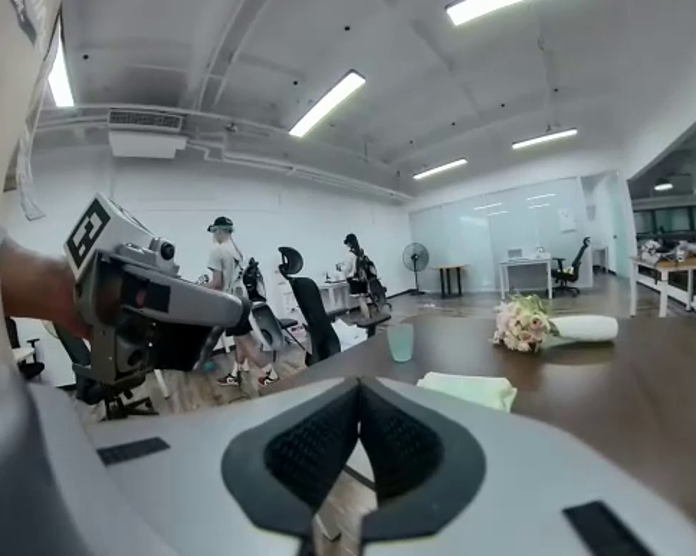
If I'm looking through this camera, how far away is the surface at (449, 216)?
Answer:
5.250 meters
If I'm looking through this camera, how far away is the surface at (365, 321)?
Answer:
1.423 meters
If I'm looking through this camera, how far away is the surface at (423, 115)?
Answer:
3.412 meters
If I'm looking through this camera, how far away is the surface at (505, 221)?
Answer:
4.161 meters
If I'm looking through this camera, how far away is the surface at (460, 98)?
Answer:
2.832 meters
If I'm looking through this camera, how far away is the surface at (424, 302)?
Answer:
4.727 meters
